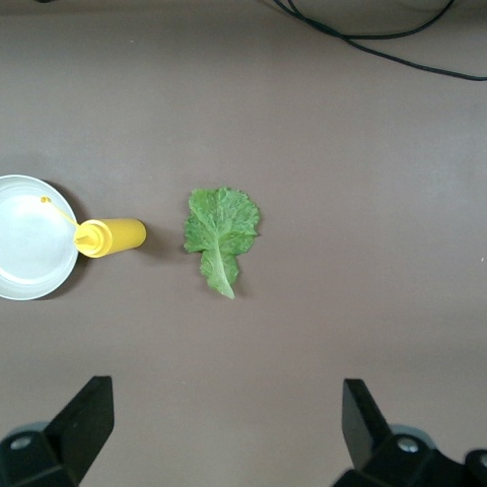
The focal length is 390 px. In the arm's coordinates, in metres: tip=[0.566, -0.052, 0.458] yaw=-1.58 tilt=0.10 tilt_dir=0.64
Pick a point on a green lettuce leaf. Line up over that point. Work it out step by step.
Green lettuce leaf: pixel (221, 222)
Spot straight below the gripper: (265, 272)
Error right in the picture ≈ -0.065 m
Error up in the picture ≈ 0.078 m
Picture right, in the arm's axes = (cos(yaw), sin(yaw)) = (cos(-1.58), sin(-1.58)) = (-0.009, -1.000)
Picture up, in the arm's axes = (-sin(yaw), cos(yaw)) = (1.000, -0.009)
Move = error right × picture right + error up × picture up = -0.065 × (-0.009, -1.000) + 0.078 × (1.000, -0.009) = (0.079, 0.064) m
Target = tip + move = (0.566, -0.052) + (0.079, 0.064) = (0.645, 0.012) m
Distance to move = √(0.079² + 0.064²) = 0.102 m
Already lined up (within 0.02 m)? 0.102 ≥ 0.02, so no
